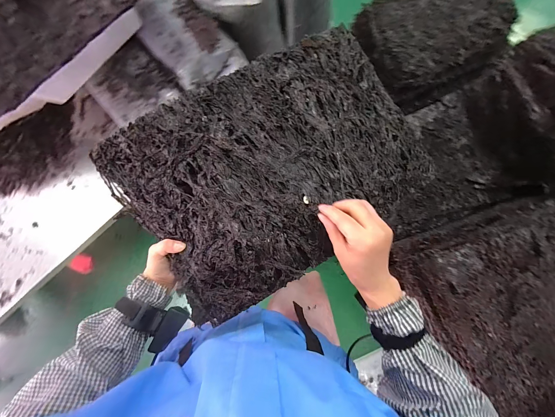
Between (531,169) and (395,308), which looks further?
(531,169)

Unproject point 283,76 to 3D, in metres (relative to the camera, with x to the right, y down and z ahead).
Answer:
(0.009, -0.206, 0.372)

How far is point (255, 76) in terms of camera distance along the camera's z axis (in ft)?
1.193

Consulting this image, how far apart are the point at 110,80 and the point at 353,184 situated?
0.641 m

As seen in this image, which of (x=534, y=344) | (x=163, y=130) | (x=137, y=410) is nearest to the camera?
(x=137, y=410)

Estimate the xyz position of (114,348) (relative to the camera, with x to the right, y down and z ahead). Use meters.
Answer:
(-0.226, 0.194, 0.331)

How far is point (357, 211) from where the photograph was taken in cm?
29.2

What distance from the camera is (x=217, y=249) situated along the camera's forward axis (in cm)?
34.8

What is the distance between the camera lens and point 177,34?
1.900ft

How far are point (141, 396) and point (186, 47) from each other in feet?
2.248

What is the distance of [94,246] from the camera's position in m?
1.259

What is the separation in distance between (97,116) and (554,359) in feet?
4.057

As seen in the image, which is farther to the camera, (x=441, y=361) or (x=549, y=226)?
(x=549, y=226)

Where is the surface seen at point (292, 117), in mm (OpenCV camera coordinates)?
(24, -140, 369)

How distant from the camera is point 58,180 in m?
0.700

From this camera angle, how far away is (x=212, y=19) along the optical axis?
0.580 meters

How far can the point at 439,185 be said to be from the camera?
691 millimetres

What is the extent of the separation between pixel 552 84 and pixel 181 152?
82.5 cm

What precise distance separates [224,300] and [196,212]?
0.451 ft

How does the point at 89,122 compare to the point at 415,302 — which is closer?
the point at 415,302

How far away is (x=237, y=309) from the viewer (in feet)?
1.156

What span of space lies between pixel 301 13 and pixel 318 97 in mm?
434

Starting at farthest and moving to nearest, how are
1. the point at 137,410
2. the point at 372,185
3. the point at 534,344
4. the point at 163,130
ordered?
the point at 534,344
the point at 372,185
the point at 163,130
the point at 137,410
